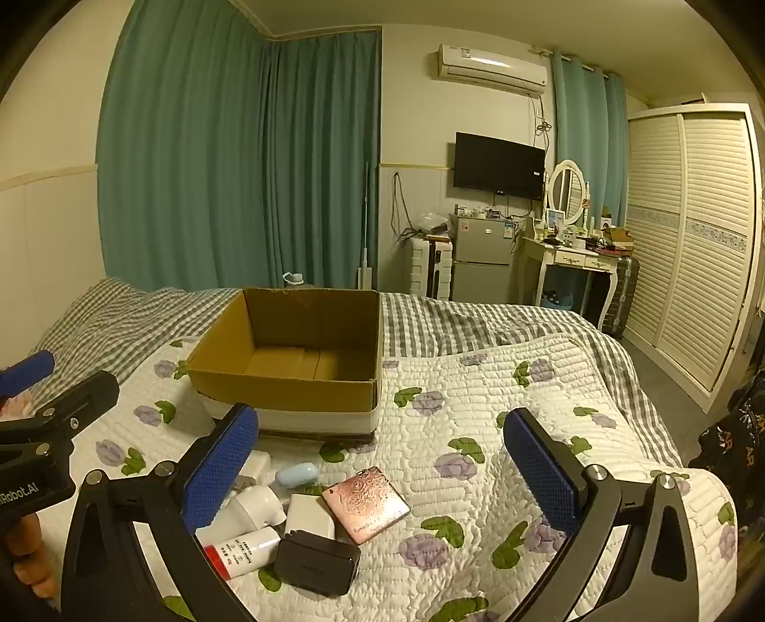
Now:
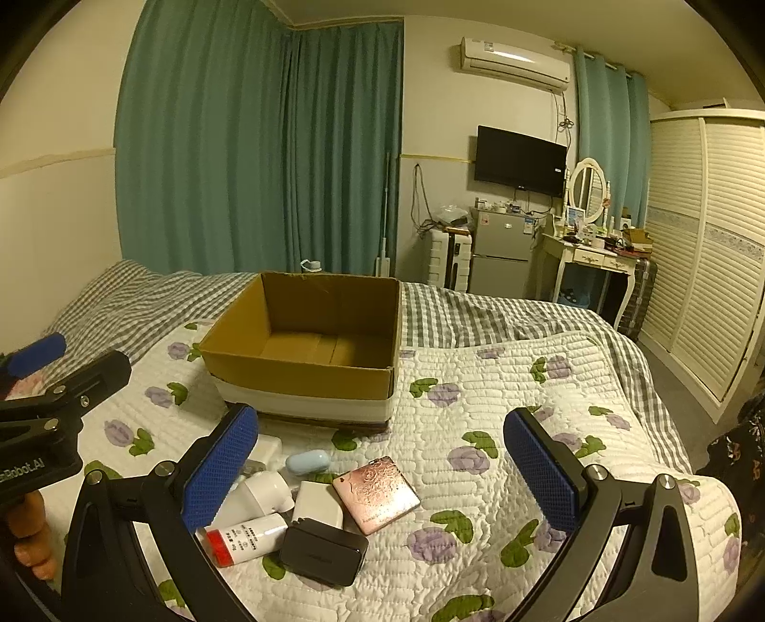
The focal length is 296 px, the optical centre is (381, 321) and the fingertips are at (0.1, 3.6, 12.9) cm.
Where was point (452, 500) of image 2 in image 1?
[441, 507]
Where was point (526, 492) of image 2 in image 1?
[514, 495]
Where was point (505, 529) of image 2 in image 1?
[495, 533]
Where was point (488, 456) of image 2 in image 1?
[475, 462]
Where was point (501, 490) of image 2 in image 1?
[489, 494]
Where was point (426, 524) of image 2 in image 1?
[417, 531]
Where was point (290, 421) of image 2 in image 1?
[278, 435]
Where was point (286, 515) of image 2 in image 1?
[279, 528]
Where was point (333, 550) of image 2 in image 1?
[327, 560]
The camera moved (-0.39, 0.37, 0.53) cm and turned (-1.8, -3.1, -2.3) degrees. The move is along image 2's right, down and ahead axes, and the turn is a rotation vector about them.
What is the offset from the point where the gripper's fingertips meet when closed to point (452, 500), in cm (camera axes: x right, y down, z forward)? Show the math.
Match in image 1: (441, 507)
Lens distortion: too large to triangulate
Estimated depth ≈ 25.8 cm
Right of the camera ≈ 7.2 cm
Down from the camera ≈ 18.4 cm
From the fingertips = (right, down, depth) - fingertips = (7.2, 18.4, 25.8) - (0.1, 3.6, 12.9) = (7.1, 14.8, 12.9) cm
Is that point where the fingertips would close? no
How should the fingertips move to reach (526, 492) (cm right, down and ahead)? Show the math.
Match in image 1: (514, 495)
Lens distortion: too large to triangulate
Estimated depth ≈ 22.9 cm
Right of the camera ≈ 14.2 cm
Down from the camera ≈ 16.8 cm
From the fingertips = (right, down, depth) - fingertips = (14.2, 16.8, 22.9) - (0.1, 3.6, 12.9) = (14.1, 13.2, 10.0) cm
Is that point where the fingertips would close? no
